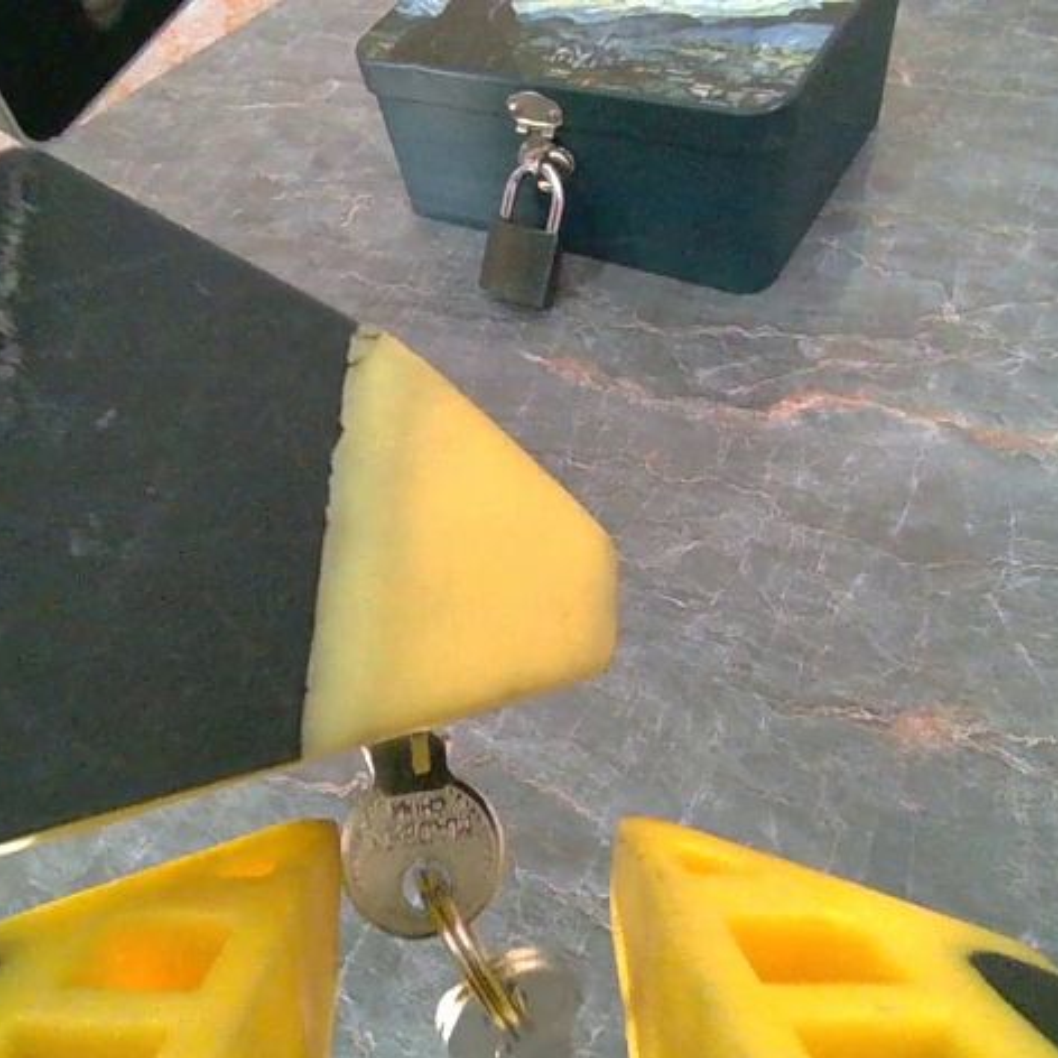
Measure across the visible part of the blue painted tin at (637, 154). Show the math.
Real size ≈ 18.3 cm
Endpoints: (395, 154), (857, 154)
Size in pixels = 857 - 395 = 462 px
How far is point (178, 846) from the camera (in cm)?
25.0
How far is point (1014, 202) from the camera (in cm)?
31.8
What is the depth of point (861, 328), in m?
0.30
